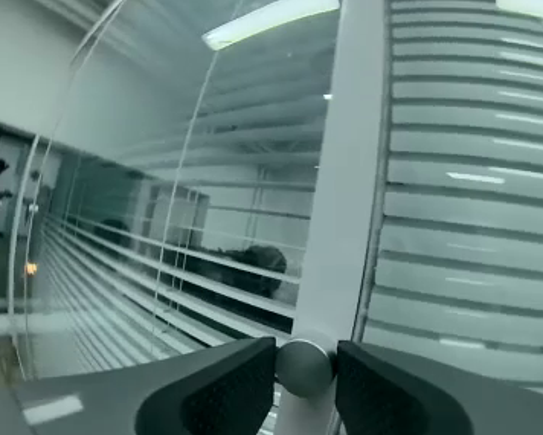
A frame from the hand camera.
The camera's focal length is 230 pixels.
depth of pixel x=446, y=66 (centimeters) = 12.6
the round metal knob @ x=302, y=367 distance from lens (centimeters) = 9.6
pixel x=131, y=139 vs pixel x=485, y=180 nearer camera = pixel x=485, y=180
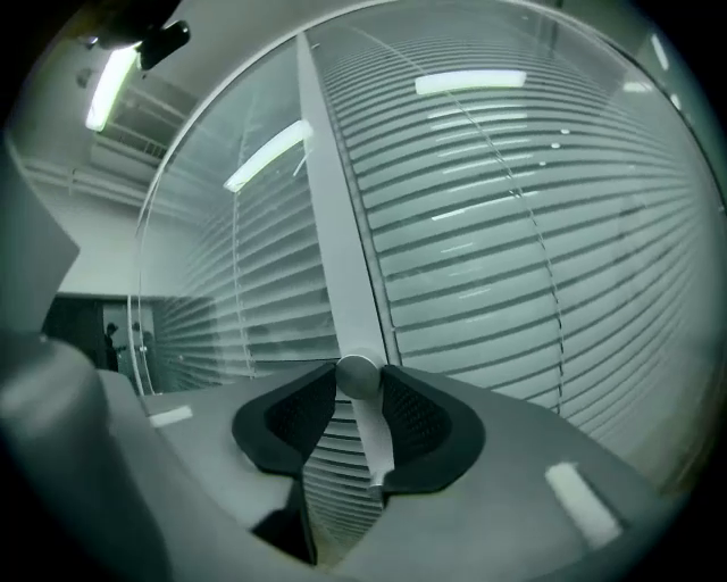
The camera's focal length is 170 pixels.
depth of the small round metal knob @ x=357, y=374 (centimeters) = 11.2
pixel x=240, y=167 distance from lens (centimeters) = 22.7
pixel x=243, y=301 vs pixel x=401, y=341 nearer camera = pixel x=401, y=341
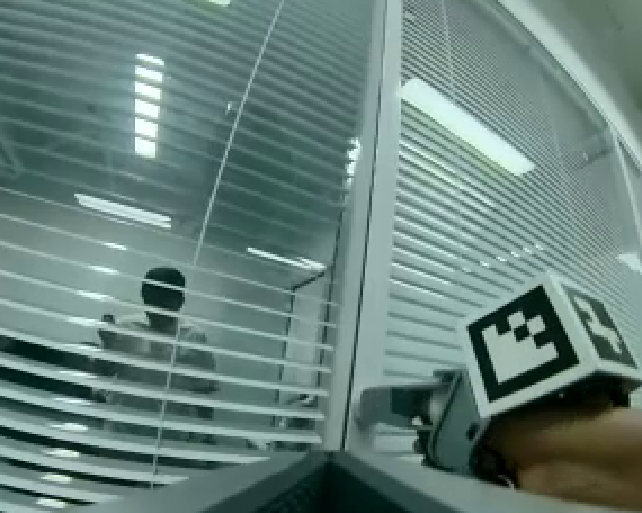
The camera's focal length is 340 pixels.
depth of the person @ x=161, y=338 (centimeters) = 26.3
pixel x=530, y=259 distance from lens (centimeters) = 56.3
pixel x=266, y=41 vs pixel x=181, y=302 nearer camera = pixel x=181, y=302
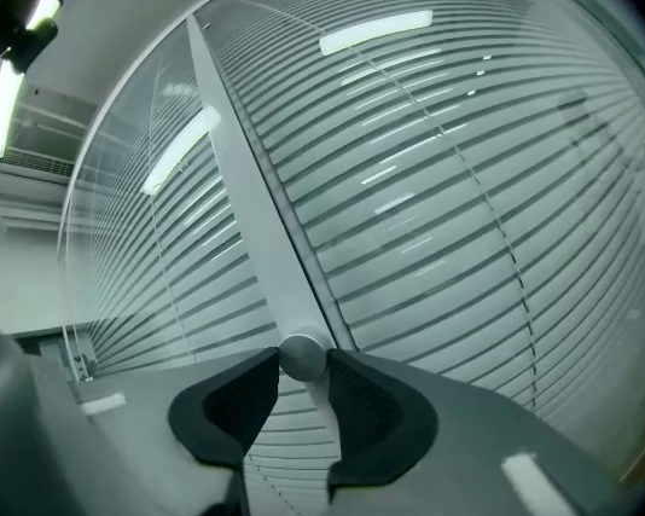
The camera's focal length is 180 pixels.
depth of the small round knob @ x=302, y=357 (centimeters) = 9.6
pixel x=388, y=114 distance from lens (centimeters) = 13.7
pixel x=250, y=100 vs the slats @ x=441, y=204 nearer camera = slats @ x=441, y=204
